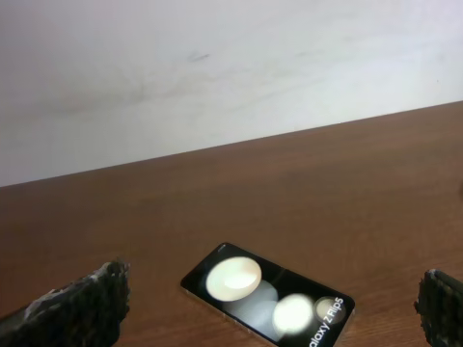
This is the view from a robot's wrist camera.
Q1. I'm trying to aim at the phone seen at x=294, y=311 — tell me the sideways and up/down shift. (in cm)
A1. Right: 1.4 cm and down: 15.9 cm

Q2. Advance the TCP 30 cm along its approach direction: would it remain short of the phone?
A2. No

